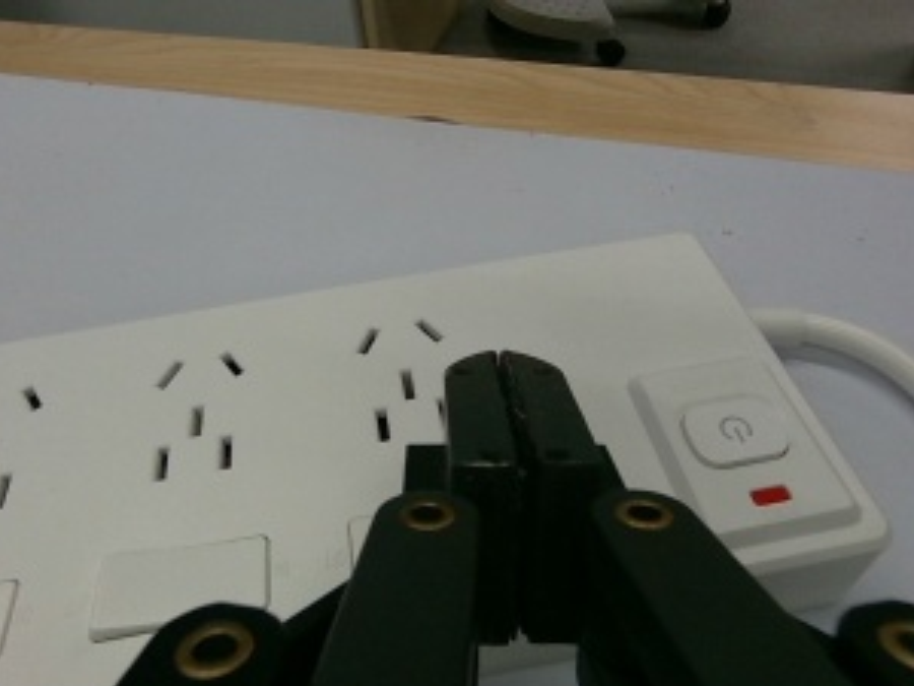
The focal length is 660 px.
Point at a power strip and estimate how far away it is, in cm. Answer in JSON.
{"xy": [62, 486], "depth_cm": 12.7}
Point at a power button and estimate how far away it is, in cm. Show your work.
Position in the image: (735, 428)
Edge pixels: (688, 440), (784, 422)
Apparent size = sqrt((784 - 688)^2 + (440 - 422)^2) = 98 px
Actual size ≈ 1.8 cm
Depth = focal length * actual size / apparent size = 660 * 1.8 / 98 = 12.1 cm
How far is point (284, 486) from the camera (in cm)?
12.4
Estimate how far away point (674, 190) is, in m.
0.215
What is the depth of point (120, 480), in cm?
12.7
